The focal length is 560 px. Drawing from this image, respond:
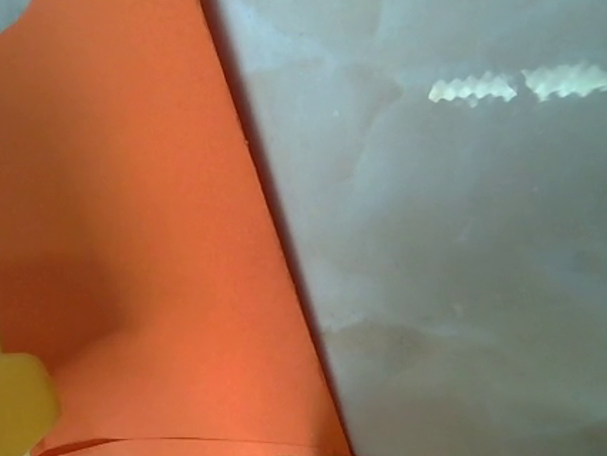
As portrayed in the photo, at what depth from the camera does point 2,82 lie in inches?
4.85

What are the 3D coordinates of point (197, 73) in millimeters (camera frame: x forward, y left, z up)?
(88, 16, 24)

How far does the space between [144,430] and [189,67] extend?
0.079m

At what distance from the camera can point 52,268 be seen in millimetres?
126

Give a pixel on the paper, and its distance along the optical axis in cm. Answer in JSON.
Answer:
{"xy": [137, 250], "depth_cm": 10.8}

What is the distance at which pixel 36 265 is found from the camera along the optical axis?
0.128m

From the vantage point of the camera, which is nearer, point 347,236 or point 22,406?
point 347,236

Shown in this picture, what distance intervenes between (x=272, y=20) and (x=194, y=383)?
6.7cm

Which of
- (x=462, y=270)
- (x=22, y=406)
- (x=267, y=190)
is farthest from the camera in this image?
(x=22, y=406)

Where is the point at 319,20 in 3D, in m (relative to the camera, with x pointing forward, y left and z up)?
(0.070, -0.002, 0.025)

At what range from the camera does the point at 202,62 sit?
8.7 cm

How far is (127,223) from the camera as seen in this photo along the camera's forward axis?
0.108m

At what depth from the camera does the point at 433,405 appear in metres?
0.070

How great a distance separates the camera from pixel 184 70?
9.0cm

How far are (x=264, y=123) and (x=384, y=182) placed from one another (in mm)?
23

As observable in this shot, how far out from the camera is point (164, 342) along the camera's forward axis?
0.359ft

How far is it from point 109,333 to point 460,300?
0.084 meters

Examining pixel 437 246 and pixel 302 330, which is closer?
pixel 437 246
